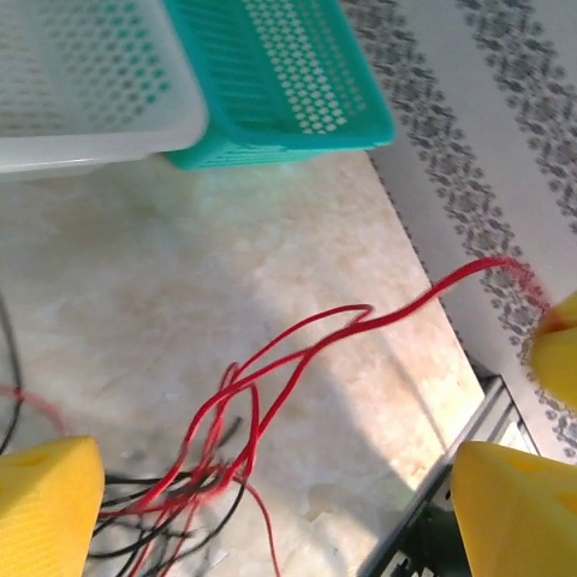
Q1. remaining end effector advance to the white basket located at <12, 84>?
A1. 30.1 cm

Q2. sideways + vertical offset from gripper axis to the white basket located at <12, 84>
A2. Left 19.3 cm; up 5.8 cm

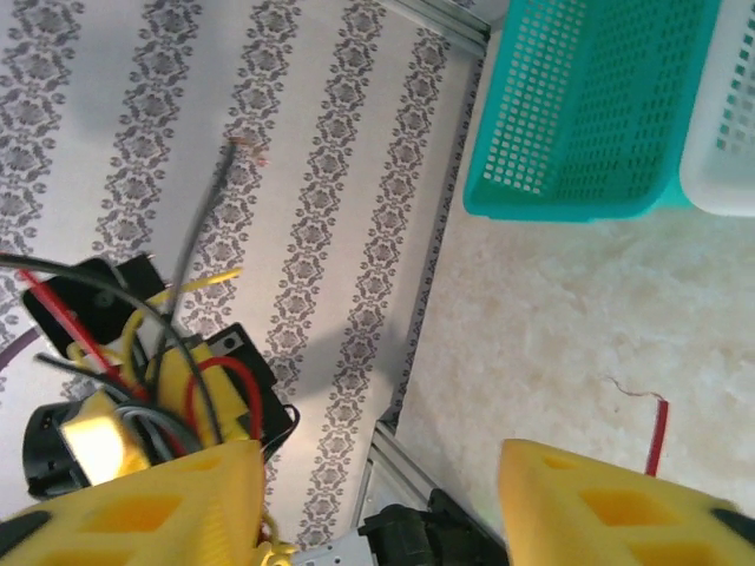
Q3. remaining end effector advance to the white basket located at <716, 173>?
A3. 24.8 cm

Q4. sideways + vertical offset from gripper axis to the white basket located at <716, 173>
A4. Right 23.3 cm; up 0.6 cm

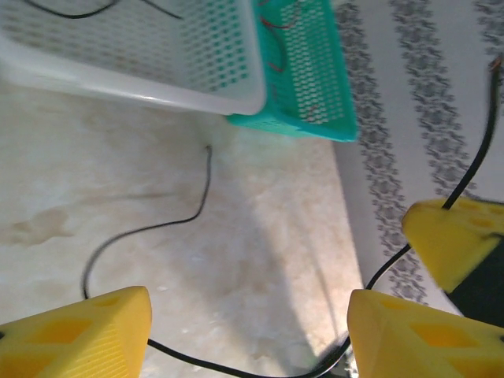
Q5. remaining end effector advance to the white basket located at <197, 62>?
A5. 34.4 cm

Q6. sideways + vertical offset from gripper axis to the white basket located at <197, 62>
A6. Left 6.5 cm; up 4.8 cm

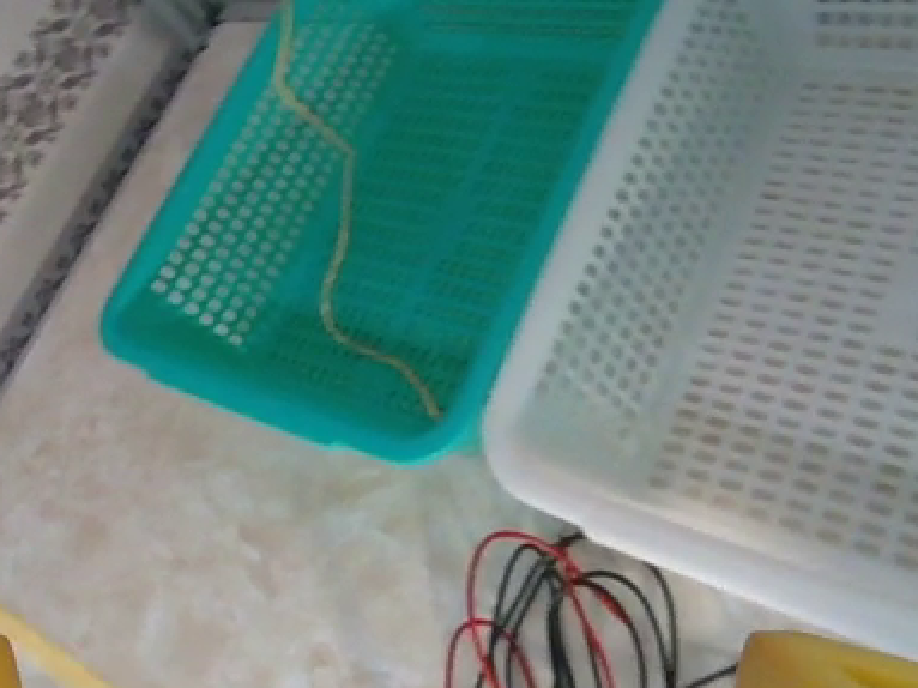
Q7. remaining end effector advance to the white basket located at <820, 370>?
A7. 33.1 cm

